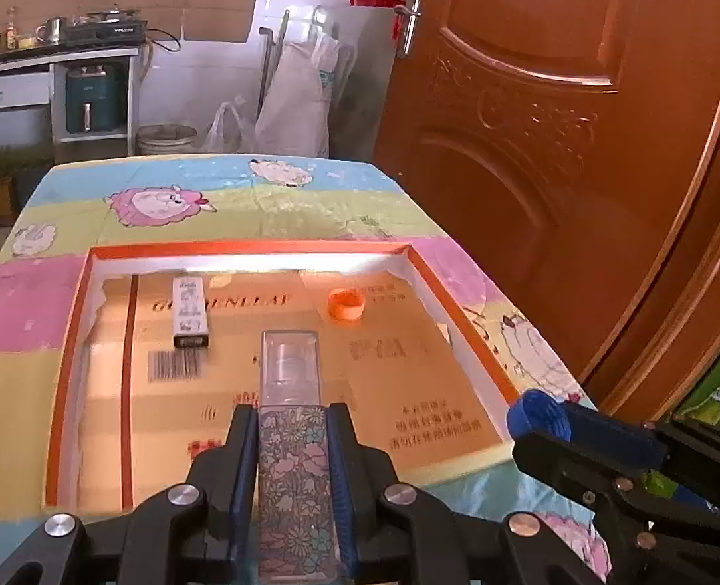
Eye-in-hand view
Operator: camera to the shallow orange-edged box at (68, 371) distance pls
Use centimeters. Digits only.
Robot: 20
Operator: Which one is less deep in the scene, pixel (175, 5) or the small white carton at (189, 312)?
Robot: small white carton at (189, 312)
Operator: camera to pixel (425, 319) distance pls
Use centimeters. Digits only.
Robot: 36
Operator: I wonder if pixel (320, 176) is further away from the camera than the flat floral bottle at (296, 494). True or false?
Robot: true
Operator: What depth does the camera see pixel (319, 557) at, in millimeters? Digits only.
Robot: 91
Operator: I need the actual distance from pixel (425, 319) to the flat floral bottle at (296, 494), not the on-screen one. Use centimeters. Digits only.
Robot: 27
